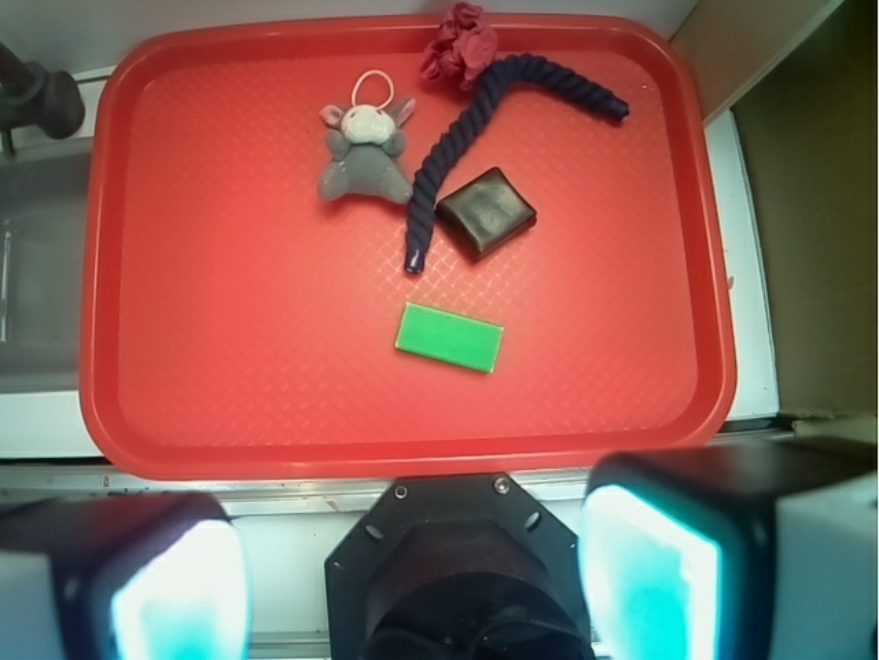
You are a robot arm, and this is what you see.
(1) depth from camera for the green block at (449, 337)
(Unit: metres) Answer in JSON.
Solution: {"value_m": 0.279}
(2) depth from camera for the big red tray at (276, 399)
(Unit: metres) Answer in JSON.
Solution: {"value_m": 0.282}
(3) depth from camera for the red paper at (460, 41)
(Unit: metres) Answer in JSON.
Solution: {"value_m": 0.271}
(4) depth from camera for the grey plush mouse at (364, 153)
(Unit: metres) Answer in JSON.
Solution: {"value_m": 0.268}
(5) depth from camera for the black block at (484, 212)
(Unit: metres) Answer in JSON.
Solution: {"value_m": 0.274}
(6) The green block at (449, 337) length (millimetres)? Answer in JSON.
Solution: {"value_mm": 63}
